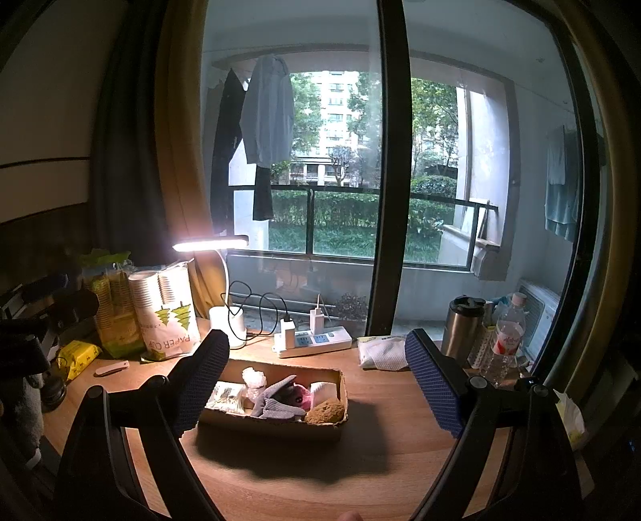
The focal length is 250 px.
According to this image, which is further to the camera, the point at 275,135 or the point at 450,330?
the point at 275,135

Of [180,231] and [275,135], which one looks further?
[275,135]

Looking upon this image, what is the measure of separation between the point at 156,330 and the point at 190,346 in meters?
0.10

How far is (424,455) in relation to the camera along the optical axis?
0.28 metres

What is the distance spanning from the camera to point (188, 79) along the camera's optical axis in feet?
1.37

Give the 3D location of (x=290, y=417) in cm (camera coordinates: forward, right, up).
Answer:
(30.5, -3.8, -22.3)

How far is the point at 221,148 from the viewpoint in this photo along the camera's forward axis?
0.63 m

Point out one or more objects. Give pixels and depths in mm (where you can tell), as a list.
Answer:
- pink plush (301,397): 388 mm
- power strip (317,341): 592 mm
- water bottle (507,341)
- shallow cardboard box (277,425): 313 mm
- lit desk lamp (224,321): 587 mm
- steel tumbler (463,333): 465 mm

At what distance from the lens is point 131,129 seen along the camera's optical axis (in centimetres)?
44.3

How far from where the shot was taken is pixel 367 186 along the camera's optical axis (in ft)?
2.16

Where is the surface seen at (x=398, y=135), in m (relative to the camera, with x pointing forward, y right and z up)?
(0.549, 0.210, 0.324)

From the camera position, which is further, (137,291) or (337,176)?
(337,176)

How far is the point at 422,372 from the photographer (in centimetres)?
9.5

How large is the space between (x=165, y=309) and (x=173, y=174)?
0.32 m

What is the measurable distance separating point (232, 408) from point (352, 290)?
0.50 meters

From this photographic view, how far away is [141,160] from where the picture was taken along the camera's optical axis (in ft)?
1.54

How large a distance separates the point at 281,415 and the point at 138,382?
351 mm

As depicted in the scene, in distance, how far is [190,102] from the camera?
0.44m
